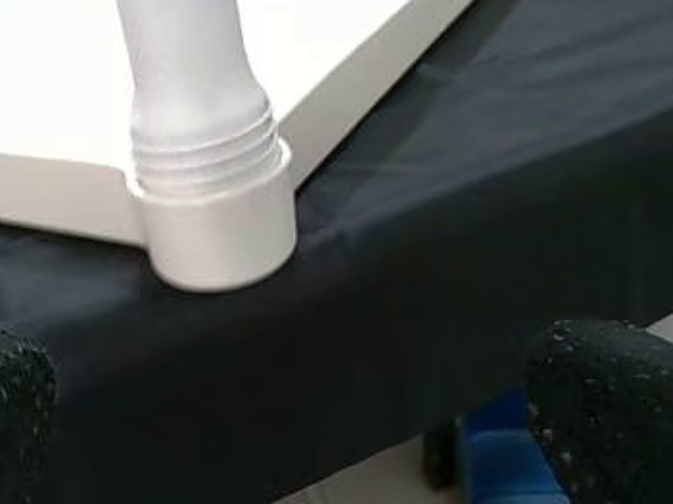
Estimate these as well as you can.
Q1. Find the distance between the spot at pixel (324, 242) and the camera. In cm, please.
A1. 25.1 cm

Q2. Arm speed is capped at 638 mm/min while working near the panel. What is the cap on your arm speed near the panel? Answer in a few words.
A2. 638 mm/min

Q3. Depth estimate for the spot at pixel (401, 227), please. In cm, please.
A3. 25.7 cm

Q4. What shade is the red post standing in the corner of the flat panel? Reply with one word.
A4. White

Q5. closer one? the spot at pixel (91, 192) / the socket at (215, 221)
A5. the socket at (215, 221)

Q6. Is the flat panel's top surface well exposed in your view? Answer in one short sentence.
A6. No, its top surface is so bright that it looks washed out.

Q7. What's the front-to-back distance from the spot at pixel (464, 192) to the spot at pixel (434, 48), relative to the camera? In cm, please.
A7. 13.5 cm

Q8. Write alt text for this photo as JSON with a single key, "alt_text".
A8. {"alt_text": "A white post with ridges near its end sits in a round corner holder of a white panel, on a black covering, with dark speckled gripper fingers at the lower edges."}

